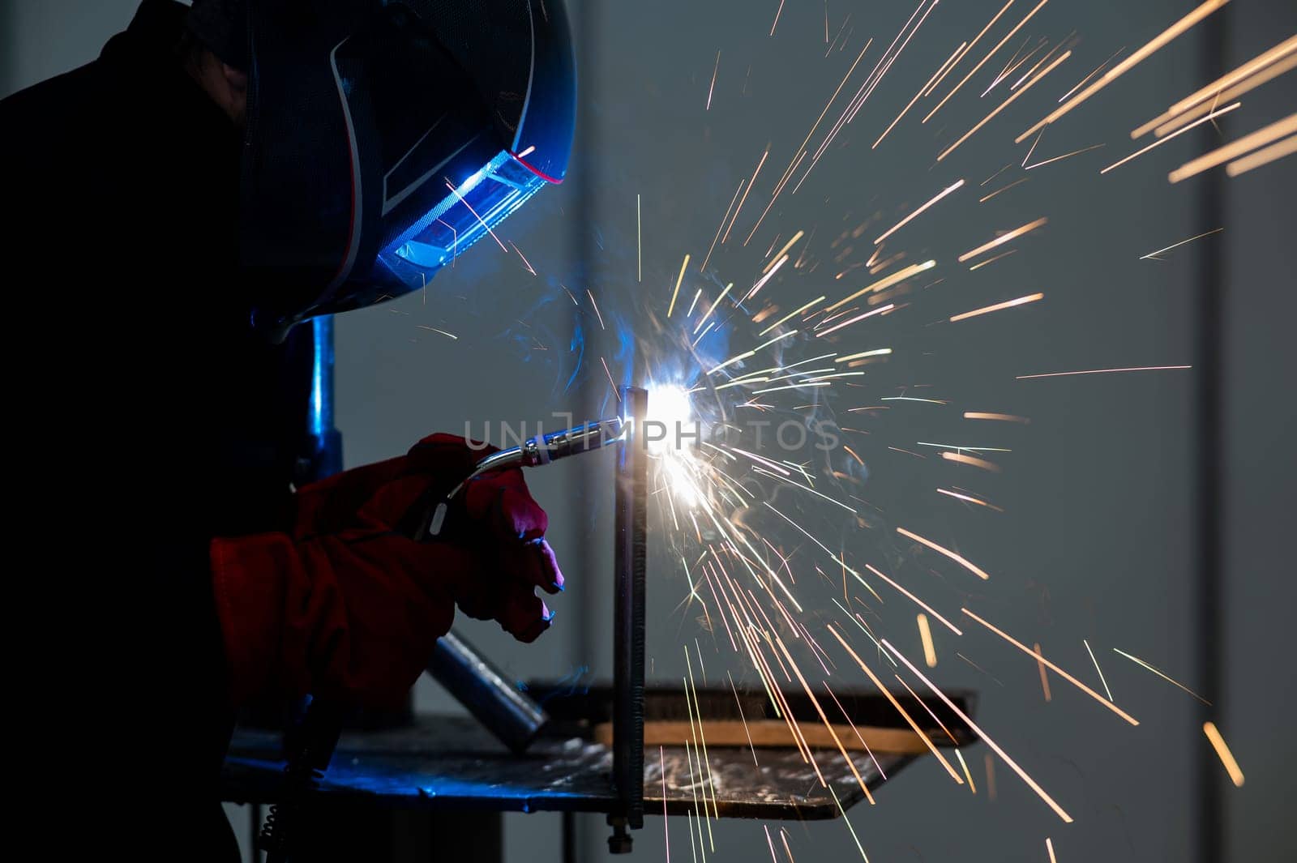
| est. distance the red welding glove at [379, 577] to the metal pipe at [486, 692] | 0.256 m |
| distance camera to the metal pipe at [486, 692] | 0.968 m |
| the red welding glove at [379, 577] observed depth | 0.748 m |
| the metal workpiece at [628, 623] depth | 0.816 m |
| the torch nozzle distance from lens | 0.784 m |
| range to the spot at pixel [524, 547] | 0.787 m |
